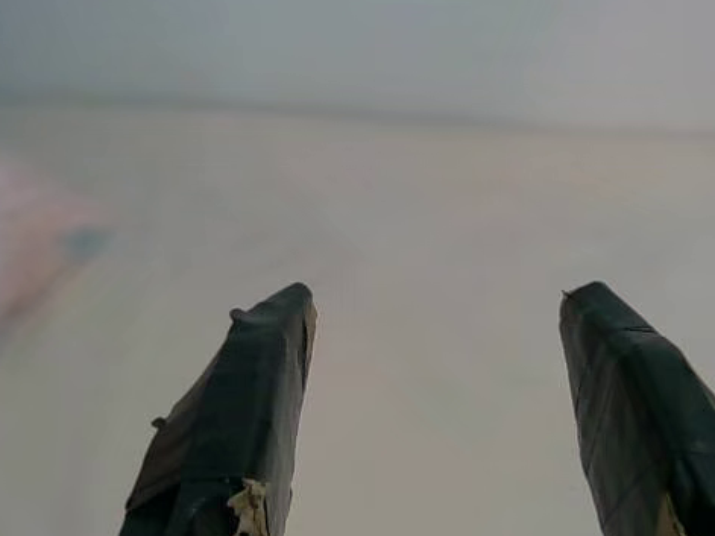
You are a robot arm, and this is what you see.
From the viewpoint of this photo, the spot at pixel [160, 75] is 83 cm away.
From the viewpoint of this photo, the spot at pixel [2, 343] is 49 cm away.
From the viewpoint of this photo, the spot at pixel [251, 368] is 8 cm away.
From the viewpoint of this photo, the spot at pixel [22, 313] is 52 cm away.
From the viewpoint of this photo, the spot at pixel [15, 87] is 84 cm away.
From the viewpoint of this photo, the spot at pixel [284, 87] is 85 cm away.
